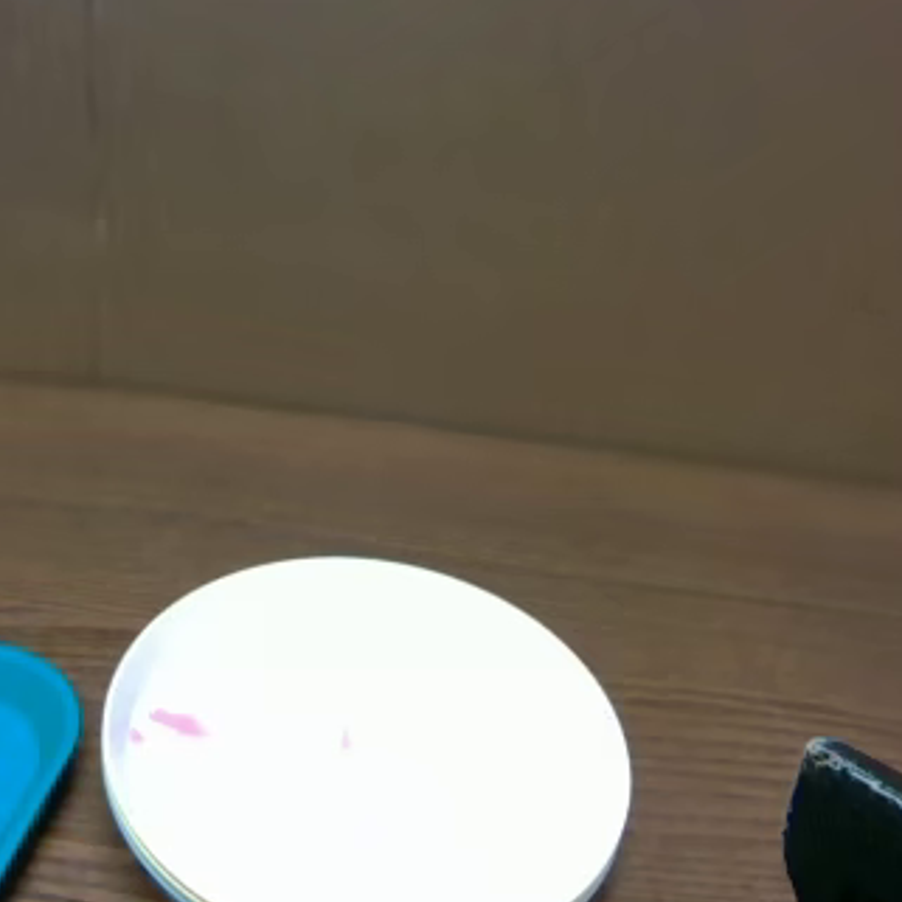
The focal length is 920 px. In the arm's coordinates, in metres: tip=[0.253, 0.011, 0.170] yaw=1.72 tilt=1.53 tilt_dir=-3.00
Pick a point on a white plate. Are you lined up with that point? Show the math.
White plate: at (352, 850)
Where the gripper would land if lowered straight down: below the picture
Offset right in the picture ≈ 0.021 m
Offset up in the picture ≈ 0.135 m
Picture right, in the arm's axes = (cos(yaw), sin(yaw)) = (cos(1.72), sin(1.72)) = (-0.149, 0.989)
Picture up, in the arm's axes = (-sin(yaw), cos(yaw)) = (-0.989, -0.149)
Move = offset right × picture right + offset up × picture up = 0.021 × (-0.149, 0.989) + 0.135 × (-0.989, -0.149) = (-0.137, 0.001) m
New position = tip + move = (0.253, 0.011) + (-0.137, 0.001) = (0.116, 0.012) m
Length of the move = √((-0.137)² + 0.001²) = 0.137 m
Lined up (within 0.02 m)? 0.137 ≥ 0.02, so no
